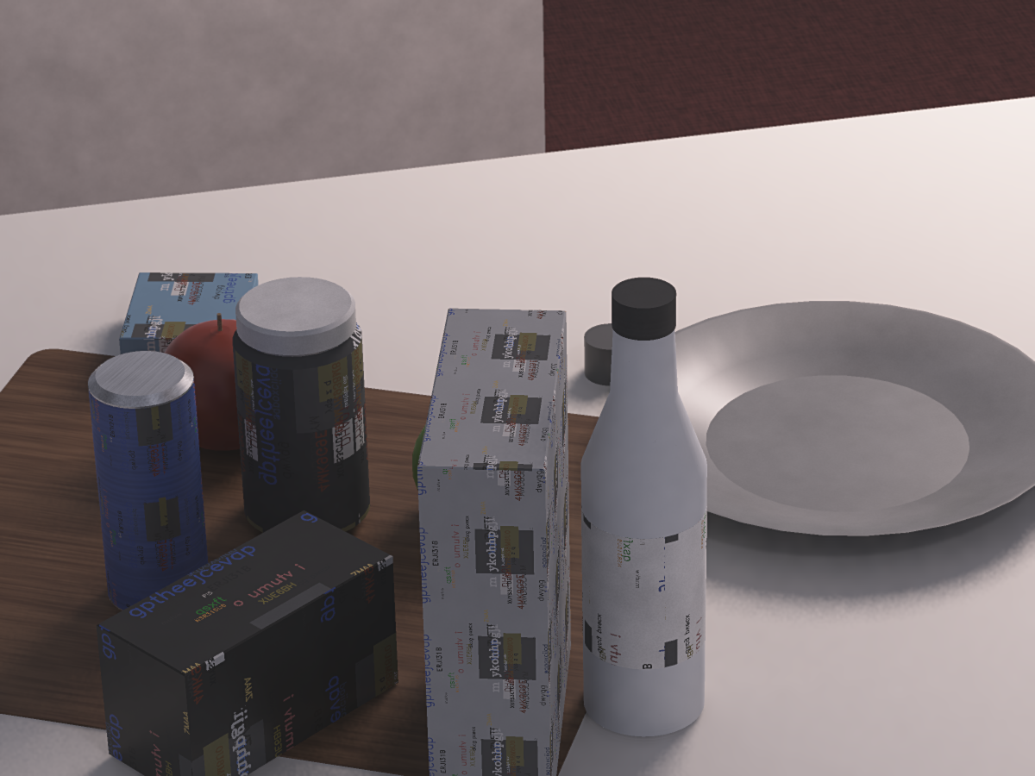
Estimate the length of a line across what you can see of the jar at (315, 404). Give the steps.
Real size ≈ 6.7 cm
Edge pixels: (237, 408), (365, 402)
Apparent size = √((365 - 237)² + (408 - 402)²) = 128 px
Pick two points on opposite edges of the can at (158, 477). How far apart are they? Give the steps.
Real size ≈ 5.2 cm
Edge pixels: (98, 483), (200, 474)
Apparent size = √((200 - 98)² + (483 - 474)²) = 102 px
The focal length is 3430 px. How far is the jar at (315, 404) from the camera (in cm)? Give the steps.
Distance = focal length × real size / apparent size = 3430 × 6.7 / 128 = 179.5 cm
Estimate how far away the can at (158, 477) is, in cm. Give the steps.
Distance = focal length × real size / apparent size = 3430 × 5.2 / 102 = 174.9 cm
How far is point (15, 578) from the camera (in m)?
1.806
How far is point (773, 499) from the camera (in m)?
1.851
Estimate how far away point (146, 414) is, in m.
1.703
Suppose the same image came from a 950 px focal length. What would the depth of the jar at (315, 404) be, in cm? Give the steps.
Distance = focal length × real size / apparent size = 950 × 6.7 / 128 = 49.7 cm
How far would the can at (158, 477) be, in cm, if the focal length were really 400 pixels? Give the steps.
Distance = focal length × real size / apparent size = 400 × 5.2 / 102 = 20.4 cm
